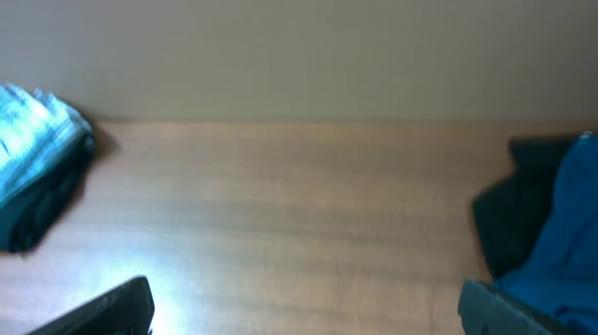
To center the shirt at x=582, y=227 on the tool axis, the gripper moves 0.315 meters to the right and 0.137 meters down.
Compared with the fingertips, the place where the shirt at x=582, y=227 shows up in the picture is higher.
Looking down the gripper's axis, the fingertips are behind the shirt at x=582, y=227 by 0.244 meters.
